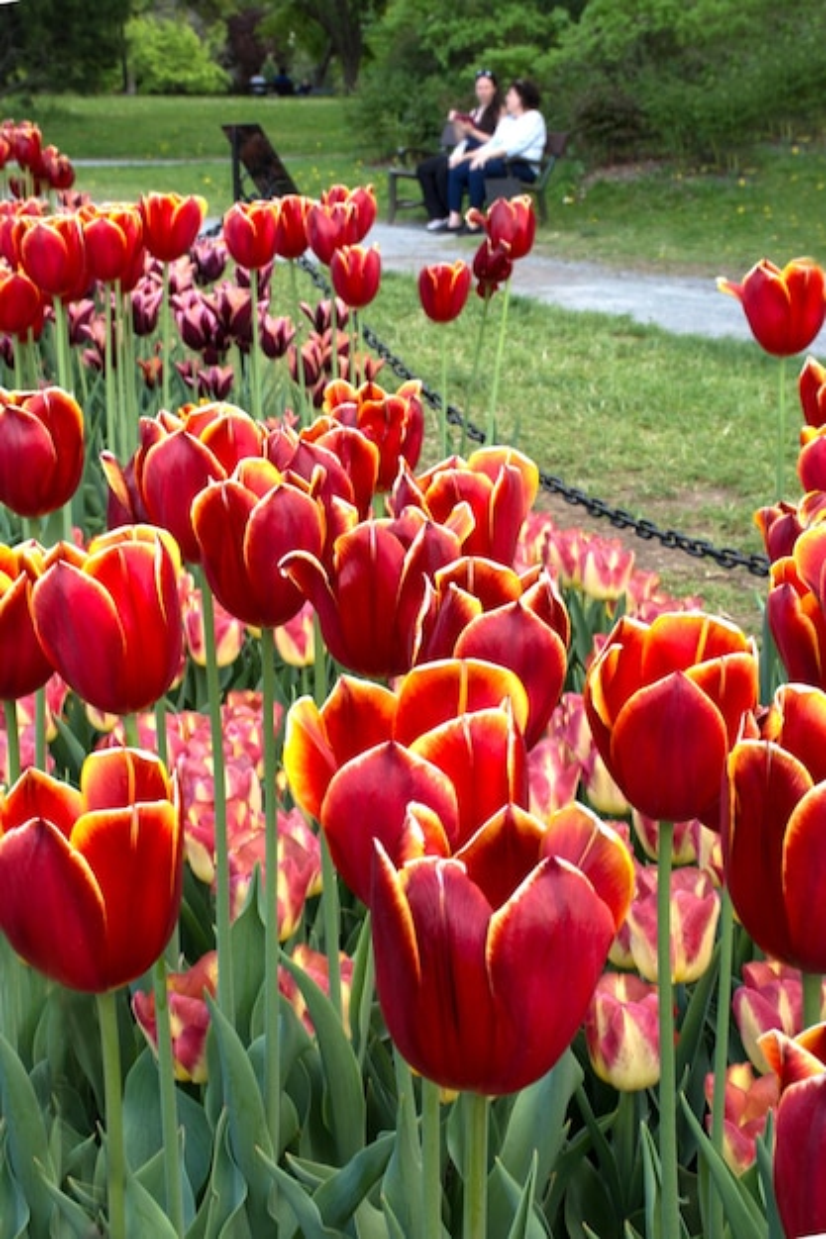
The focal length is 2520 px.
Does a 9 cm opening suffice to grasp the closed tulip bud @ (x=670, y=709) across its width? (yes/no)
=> Yes
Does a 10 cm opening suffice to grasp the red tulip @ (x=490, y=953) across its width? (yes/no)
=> Yes
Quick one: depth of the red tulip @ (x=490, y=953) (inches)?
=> Roughly 25.5 in.
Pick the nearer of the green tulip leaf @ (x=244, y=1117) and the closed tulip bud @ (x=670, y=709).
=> Should be the closed tulip bud.
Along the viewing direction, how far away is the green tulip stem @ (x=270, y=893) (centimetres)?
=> Around 89.8 cm.
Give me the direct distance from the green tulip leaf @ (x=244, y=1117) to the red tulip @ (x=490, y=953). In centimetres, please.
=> roughly 30.3 cm
